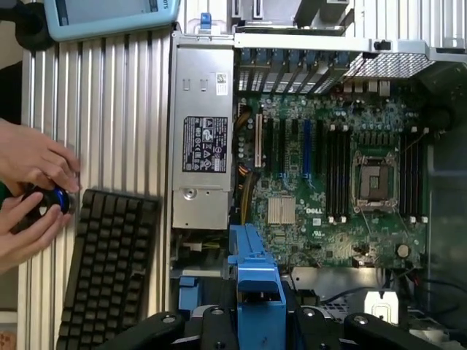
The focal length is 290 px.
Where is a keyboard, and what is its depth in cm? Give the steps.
Pixel: (115, 231)
Edges: (71, 268), (146, 281)
Size in pixels = √((146 - 71)² + (281 - 268)²) = 76 px
Physical size ≈ 12.1 cm
Depth = focal length × physical size / size in pixels = 290 × 12.1 / 76 = 46.2 cm
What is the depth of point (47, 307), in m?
0.490
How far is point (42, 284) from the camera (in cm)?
49.3
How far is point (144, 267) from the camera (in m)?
0.468
